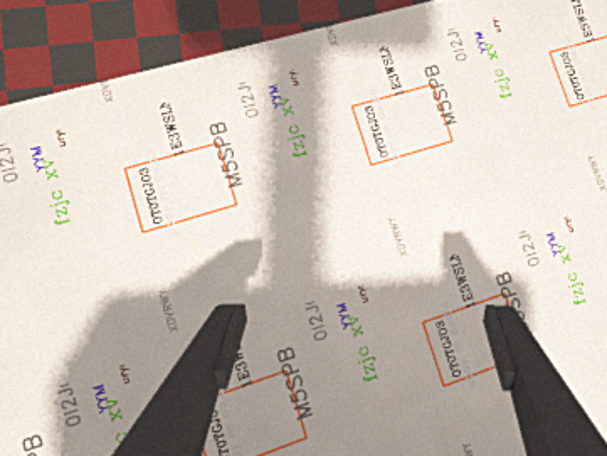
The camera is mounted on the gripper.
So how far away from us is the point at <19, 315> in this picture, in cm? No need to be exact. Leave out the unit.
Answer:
17
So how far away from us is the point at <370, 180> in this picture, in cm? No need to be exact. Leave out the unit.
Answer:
17
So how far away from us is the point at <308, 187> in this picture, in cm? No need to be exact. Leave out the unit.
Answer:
17
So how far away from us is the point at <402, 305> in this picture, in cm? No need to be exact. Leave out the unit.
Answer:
17
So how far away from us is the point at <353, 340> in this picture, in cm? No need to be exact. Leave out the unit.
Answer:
17
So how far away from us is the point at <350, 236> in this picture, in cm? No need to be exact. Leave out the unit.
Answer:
17
